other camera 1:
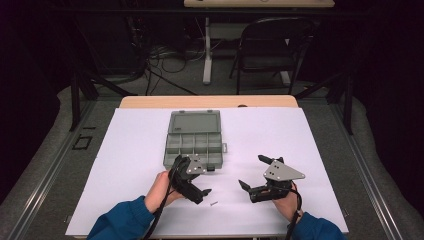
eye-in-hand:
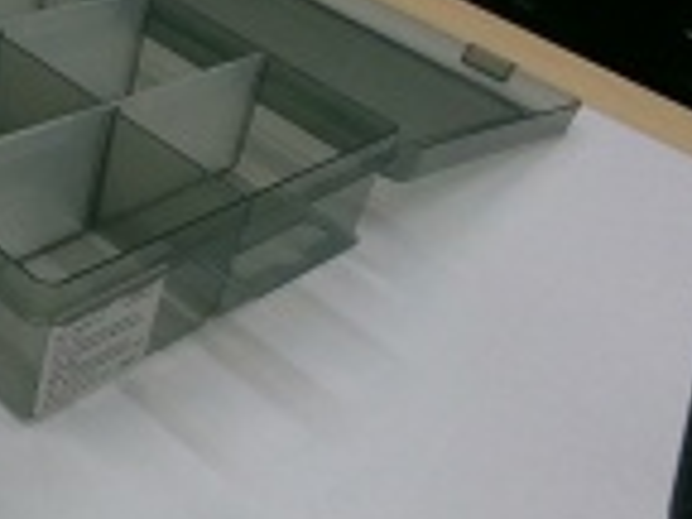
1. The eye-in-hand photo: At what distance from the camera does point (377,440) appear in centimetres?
Approximately 25.7 centimeters.
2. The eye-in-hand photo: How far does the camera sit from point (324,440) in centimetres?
Approximately 25.1 centimeters.
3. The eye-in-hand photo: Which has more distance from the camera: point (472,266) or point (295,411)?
Point (472,266).
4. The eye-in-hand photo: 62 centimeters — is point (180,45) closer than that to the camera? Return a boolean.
True
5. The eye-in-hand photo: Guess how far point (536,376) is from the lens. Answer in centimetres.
Approximately 29.5 centimeters.
